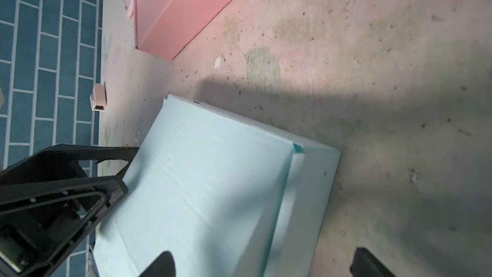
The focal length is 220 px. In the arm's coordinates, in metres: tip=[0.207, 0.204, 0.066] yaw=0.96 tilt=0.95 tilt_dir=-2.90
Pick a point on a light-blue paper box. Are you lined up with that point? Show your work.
Light-blue paper box: pixel (208, 189)
Where the gripper would land, going straight down: (267, 257)
Error right in the image ≈ -0.036 m
Error up in the image ≈ 0.026 m
Image right, in the arm's axes = (cos(yaw), sin(yaw)) = (cos(0.96), sin(0.96)) = (0.574, 0.819)
Image up, in the arm's axes = (-sin(yaw), cos(yaw)) = (-0.819, 0.574)
Move = error right * image right + error up * image up = -0.036 * (0.574, 0.819) + 0.026 * (-0.819, 0.574) = (-0.042, -0.015) m
Target = tip + move = (0.207, 0.204) + (-0.042, -0.015) = (0.165, 0.189) m
Distance to move = sqrt((-0.042)^2 + (-0.015)^2) = 0.045 m
Lined up (within 0.02 m)? 0.045 >= 0.02, so no
